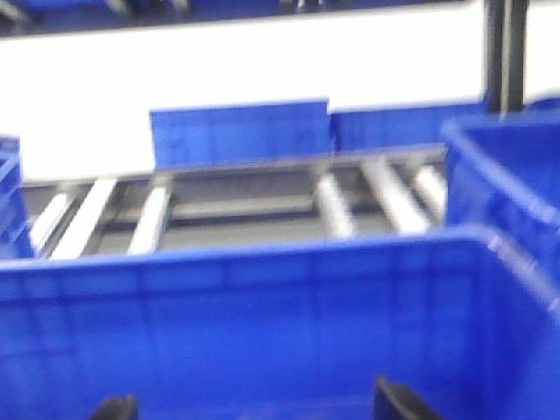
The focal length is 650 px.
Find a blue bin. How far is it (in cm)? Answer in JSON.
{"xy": [273, 131], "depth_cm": 156.5}
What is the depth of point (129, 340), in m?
0.543
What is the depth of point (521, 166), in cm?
82.5
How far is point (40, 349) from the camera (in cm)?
54.6
